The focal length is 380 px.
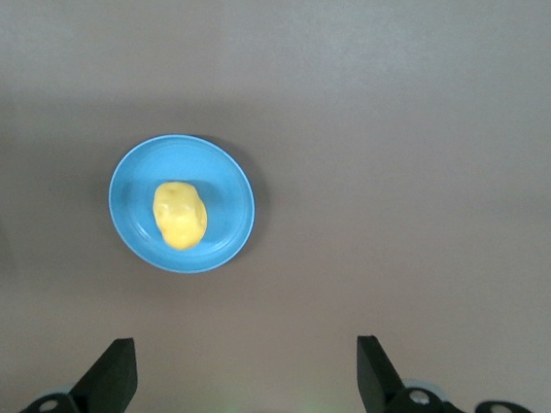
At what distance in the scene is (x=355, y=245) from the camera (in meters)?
0.549

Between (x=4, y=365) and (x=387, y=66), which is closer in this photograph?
(x=387, y=66)

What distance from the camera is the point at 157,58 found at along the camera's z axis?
46.9 cm

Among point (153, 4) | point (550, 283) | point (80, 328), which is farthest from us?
point (80, 328)

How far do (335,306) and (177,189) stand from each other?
300mm

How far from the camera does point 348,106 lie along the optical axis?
1.587 feet

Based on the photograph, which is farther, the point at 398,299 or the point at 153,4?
the point at 398,299

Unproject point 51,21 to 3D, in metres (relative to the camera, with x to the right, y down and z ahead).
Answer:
(-0.277, -0.228, 0.457)

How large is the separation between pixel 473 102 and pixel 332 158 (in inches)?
7.51

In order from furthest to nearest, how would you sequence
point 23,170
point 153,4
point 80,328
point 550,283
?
point 80,328 → point 550,283 → point 23,170 → point 153,4

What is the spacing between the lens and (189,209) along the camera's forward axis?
0.483 metres

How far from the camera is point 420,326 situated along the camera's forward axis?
1.952 ft

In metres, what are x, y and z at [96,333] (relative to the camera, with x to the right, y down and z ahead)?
(-0.295, 0.210, 0.614)

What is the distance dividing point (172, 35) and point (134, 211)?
24.0cm

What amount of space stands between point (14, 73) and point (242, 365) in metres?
0.545

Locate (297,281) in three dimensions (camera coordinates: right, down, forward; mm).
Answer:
(34, 114, 572)

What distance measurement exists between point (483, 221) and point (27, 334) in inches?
29.13

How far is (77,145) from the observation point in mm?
509

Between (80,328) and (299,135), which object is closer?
(299,135)

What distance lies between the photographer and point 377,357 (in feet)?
0.421

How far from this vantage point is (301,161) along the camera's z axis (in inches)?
20.07

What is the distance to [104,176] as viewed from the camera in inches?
20.60

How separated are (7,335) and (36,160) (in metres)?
0.321
